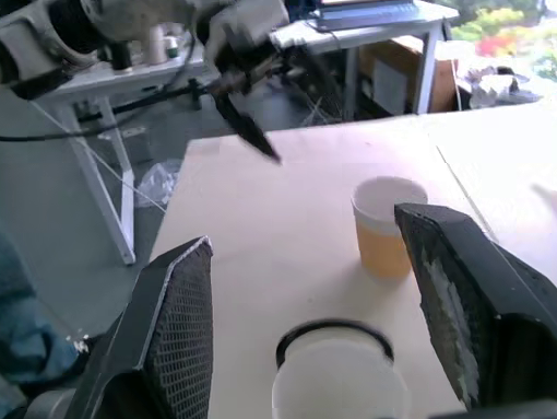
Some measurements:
<question>depth check: pixel (536, 217) vs pixel (235, 43), which is farther</question>
<answer>Pixel (536, 217)</answer>
<question>depth check: pixel (374, 245) vs pixel (463, 171), which is farther</question>
<answer>Pixel (463, 171)</answer>
<question>If I'm looking through this camera, how far away is pixel (306, 47)?</question>
<answer>0.348 m</answer>
